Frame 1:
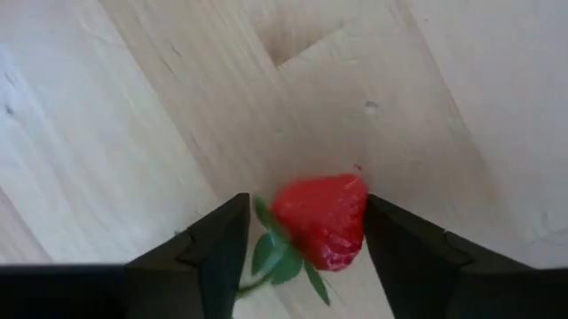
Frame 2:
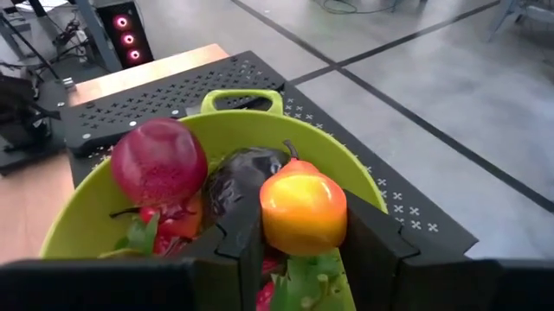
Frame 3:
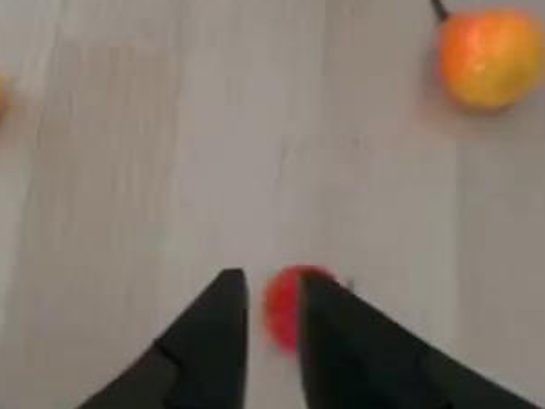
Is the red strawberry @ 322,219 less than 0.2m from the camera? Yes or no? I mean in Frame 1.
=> Yes
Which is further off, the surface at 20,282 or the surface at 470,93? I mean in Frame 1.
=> The surface at 470,93 is further away.
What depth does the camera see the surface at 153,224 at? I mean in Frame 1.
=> 0.125m.
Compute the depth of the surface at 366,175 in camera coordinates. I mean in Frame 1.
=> 0.107m from the camera.
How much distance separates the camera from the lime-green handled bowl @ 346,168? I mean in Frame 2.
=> Around 0.155m.
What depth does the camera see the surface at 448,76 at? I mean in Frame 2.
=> Roughly 2.066m from the viewpoint.
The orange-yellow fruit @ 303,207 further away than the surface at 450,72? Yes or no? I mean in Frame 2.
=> No
